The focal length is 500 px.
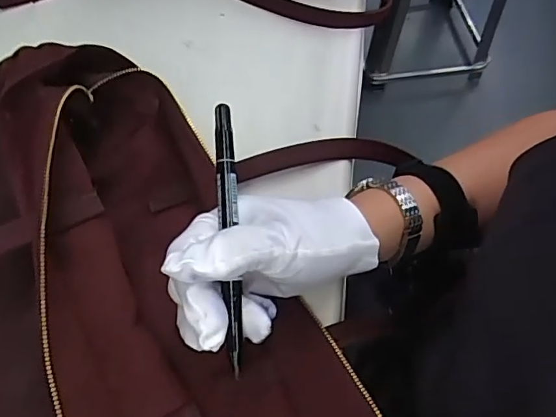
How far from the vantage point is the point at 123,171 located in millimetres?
352

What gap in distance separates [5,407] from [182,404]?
0.092 m

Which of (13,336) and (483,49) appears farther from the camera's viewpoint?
(483,49)

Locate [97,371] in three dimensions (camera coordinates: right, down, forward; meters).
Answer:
(-0.093, 0.084, 0.265)

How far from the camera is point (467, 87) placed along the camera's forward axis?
52.41 inches

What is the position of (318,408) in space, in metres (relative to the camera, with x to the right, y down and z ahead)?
(0.023, 0.111, 0.282)

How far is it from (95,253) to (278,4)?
0.919ft

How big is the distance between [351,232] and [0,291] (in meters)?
0.194

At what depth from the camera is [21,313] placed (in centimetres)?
28.2

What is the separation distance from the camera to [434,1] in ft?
4.728

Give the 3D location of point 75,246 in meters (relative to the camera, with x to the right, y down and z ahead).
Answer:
(-0.114, 0.021, 0.288)

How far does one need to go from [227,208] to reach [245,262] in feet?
0.109

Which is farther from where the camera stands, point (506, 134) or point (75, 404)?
point (506, 134)

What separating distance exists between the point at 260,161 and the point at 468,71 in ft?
3.568

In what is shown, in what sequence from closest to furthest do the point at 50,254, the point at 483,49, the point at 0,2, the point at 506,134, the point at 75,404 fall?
1. the point at 75,404
2. the point at 50,254
3. the point at 506,134
4. the point at 0,2
5. the point at 483,49

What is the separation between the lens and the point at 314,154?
36.8 cm

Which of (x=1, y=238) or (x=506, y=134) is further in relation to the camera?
(x=506, y=134)

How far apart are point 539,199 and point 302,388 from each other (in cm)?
16.2

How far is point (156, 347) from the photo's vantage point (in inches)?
11.18

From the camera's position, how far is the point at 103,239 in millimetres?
296

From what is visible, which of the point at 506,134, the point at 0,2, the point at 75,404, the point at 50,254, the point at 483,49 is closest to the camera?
the point at 75,404

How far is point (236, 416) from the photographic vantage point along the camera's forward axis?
0.275 m

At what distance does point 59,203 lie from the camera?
0.293 meters
